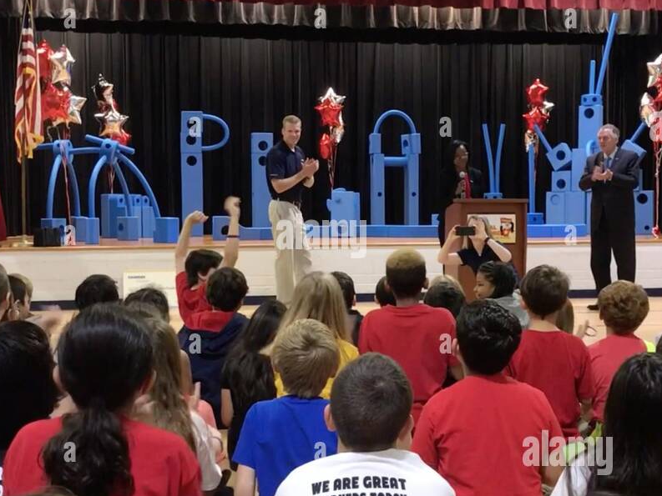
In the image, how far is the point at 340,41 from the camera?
39.9 ft

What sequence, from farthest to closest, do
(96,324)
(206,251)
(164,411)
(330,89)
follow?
(330,89)
(206,251)
(164,411)
(96,324)

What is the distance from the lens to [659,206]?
11.8m

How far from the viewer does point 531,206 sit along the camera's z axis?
11929mm

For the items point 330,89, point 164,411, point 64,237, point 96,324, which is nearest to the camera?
point 96,324

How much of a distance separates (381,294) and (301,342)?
1.84 metres

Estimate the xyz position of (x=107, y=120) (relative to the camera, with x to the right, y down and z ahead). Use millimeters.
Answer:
(-2124, -1212, 9946)

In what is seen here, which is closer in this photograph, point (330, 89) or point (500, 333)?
point (500, 333)

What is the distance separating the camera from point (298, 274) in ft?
25.0

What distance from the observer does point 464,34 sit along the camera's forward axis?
483 inches

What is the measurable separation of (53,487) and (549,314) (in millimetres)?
2230

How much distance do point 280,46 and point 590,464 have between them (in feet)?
33.6

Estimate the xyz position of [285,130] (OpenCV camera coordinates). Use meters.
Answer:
(-0.33, -0.84, 7.51)

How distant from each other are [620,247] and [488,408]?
5.74m

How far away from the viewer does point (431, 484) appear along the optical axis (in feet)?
6.07

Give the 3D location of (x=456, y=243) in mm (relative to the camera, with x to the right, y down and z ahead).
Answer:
(732, -24, 6123)

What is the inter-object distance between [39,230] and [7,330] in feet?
22.4

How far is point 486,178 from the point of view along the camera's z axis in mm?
12363

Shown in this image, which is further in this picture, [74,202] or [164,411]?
[74,202]

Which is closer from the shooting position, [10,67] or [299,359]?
[299,359]

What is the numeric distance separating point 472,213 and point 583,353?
3.75m

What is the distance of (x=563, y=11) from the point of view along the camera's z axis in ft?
34.8

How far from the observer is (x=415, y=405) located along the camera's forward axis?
3463 mm
